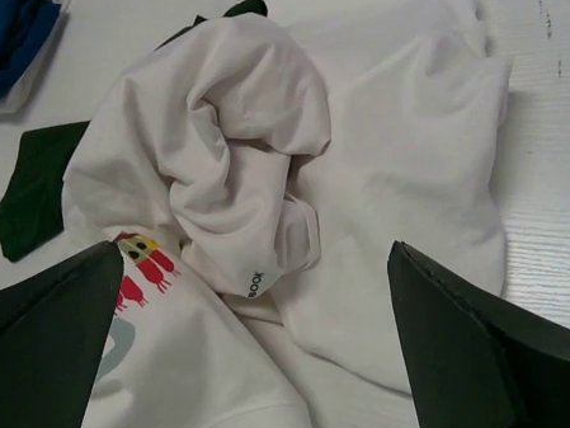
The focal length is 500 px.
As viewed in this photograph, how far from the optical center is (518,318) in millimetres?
90

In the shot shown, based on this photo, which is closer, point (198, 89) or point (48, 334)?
point (48, 334)

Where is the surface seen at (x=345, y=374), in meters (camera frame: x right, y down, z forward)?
(0.040, 0.106, 0.333)

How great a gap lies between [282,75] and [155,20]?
1.015ft

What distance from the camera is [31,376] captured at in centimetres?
9.4

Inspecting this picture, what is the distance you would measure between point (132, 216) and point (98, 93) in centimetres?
25.5

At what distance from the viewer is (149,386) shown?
286mm

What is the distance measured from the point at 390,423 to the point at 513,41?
0.890 ft

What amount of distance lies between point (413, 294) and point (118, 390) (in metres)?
0.21

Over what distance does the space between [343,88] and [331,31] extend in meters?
0.12

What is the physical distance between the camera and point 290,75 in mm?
324

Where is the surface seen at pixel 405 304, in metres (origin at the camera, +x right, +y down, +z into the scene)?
(0.032, 0.024, 0.132)

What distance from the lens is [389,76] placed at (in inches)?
12.86

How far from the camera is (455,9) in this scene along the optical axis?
36.7 centimetres

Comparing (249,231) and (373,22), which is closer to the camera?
(249,231)

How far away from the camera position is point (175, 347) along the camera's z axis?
11.84 inches

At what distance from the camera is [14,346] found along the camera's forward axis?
8.8 cm

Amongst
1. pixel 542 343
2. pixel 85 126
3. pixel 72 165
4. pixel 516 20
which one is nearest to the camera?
pixel 542 343

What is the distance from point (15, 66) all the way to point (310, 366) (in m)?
0.52

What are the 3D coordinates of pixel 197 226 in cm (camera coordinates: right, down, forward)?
(-5.8, 0.8, 33.0)

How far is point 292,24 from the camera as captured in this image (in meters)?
0.45

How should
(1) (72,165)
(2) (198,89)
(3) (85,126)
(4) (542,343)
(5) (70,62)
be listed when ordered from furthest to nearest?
(5) (70,62)
(3) (85,126)
(1) (72,165)
(2) (198,89)
(4) (542,343)

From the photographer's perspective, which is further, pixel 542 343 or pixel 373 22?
pixel 373 22
